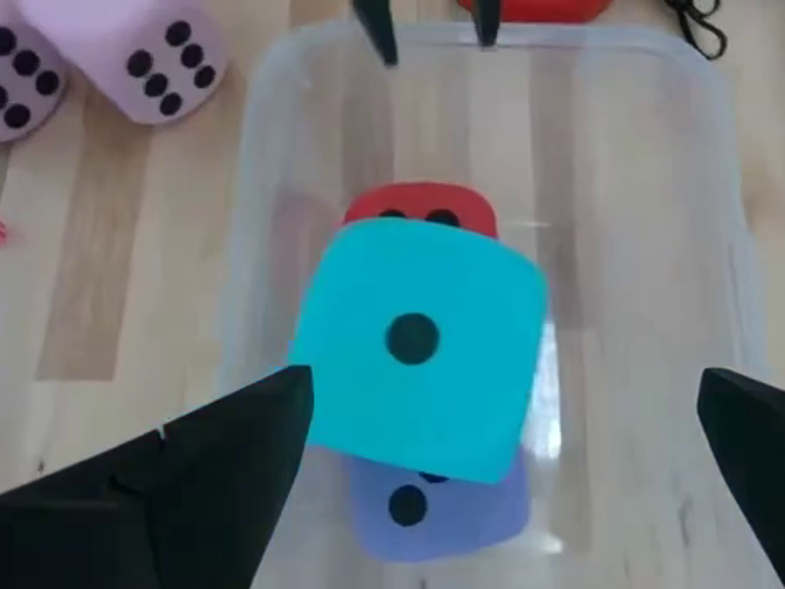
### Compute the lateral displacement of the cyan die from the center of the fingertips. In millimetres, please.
27 left

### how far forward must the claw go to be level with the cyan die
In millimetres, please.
58

